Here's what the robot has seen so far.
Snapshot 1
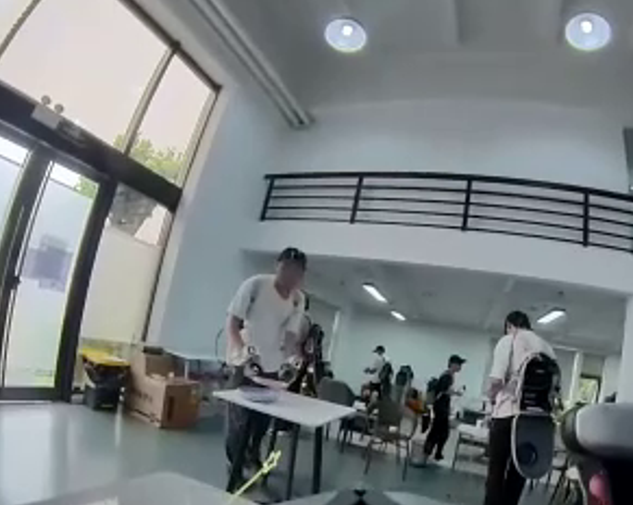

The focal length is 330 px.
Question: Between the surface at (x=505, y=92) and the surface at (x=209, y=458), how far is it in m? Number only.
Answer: 5.64

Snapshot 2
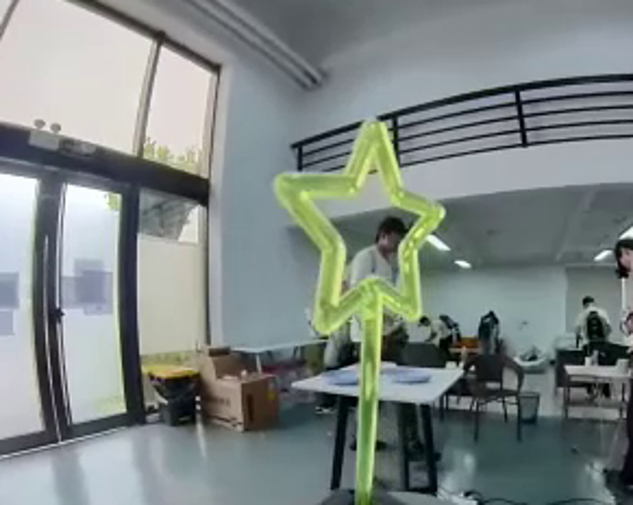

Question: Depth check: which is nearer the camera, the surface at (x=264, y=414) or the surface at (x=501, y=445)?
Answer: surface at (x=501, y=445)

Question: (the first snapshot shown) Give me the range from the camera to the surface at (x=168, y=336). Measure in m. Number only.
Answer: 3.73

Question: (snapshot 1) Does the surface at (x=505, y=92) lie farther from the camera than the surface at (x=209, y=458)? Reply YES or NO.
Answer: YES.

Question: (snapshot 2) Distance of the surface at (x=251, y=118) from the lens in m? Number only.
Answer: 4.31

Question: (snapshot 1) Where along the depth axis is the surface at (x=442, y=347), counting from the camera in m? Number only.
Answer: 6.34

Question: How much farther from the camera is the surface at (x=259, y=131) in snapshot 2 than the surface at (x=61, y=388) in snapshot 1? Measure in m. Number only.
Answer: 1.64

